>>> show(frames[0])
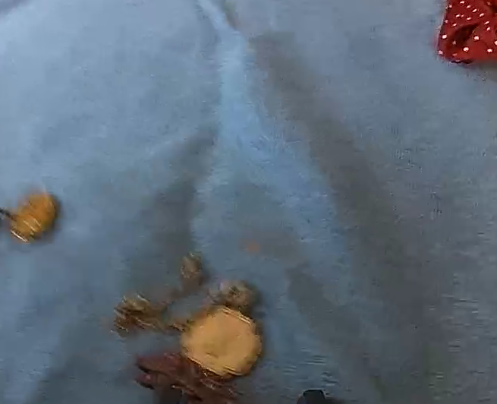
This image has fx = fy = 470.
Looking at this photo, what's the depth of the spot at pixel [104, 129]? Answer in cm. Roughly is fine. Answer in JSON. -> {"result_cm": 22}
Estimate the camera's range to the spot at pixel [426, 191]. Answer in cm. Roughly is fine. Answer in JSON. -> {"result_cm": 16}
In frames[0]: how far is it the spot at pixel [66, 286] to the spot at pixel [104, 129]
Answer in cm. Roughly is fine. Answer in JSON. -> {"result_cm": 9}
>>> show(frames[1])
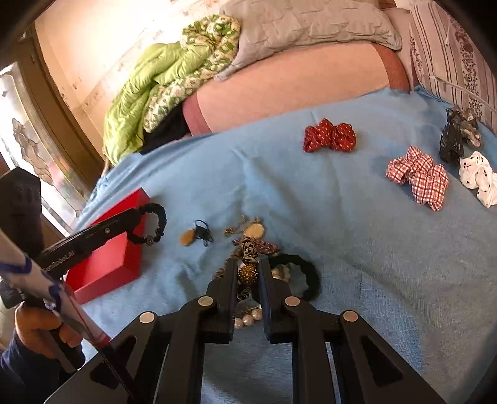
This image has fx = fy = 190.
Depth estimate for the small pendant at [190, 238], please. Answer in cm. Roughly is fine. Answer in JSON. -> {"result_cm": 26}
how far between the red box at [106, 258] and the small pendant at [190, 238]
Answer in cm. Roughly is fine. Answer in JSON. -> {"result_cm": 22}
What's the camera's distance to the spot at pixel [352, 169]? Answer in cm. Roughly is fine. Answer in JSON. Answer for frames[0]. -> {"result_cm": 17}
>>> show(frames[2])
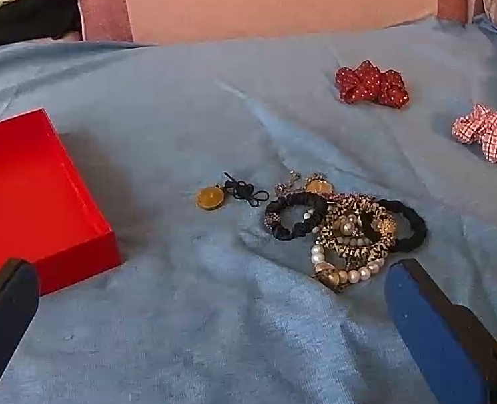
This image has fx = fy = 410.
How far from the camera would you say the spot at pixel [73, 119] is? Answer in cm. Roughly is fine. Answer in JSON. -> {"result_cm": 47}
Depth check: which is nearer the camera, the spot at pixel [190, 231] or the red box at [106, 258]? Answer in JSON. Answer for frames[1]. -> {"result": "spot at pixel [190, 231]"}
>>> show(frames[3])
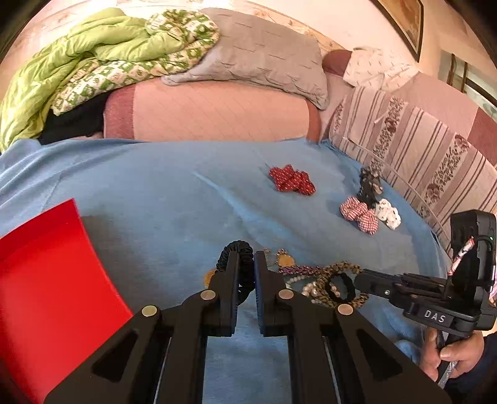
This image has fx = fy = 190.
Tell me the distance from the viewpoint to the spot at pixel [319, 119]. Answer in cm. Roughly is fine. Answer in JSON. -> {"result_cm": 72}
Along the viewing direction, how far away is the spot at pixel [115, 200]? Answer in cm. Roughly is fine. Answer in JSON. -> {"result_cm": 26}
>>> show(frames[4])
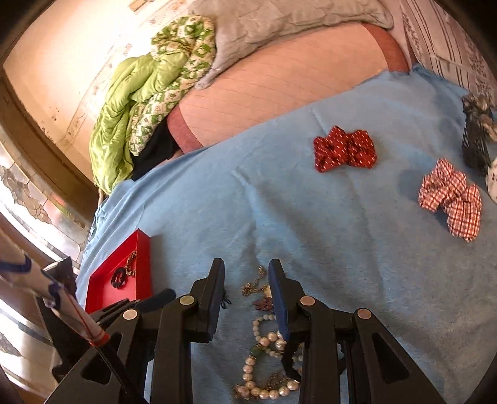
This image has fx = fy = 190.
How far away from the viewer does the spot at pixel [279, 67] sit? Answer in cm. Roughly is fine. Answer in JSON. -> {"result_cm": 38}
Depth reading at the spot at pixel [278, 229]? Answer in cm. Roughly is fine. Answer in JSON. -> {"result_cm": 23}
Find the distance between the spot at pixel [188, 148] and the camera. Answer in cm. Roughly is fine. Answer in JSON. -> {"result_cm": 58}
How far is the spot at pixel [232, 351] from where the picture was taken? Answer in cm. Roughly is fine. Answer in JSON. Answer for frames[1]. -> {"result_cm": 13}
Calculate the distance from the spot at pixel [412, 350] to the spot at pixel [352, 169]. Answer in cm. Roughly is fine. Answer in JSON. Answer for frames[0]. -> {"result_cm": 7}
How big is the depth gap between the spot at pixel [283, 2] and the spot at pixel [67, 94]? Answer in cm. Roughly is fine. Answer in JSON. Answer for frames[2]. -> {"result_cm": 16}
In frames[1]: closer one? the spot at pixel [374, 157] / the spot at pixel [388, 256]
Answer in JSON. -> {"result": "spot at pixel [388, 256]"}
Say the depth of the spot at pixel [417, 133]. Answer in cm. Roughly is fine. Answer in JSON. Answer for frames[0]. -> {"result_cm": 18}
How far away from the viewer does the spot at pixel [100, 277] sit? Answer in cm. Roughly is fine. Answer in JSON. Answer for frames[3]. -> {"result_cm": 16}
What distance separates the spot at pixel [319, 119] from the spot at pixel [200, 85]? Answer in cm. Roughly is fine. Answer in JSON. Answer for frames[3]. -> {"result_cm": 52}
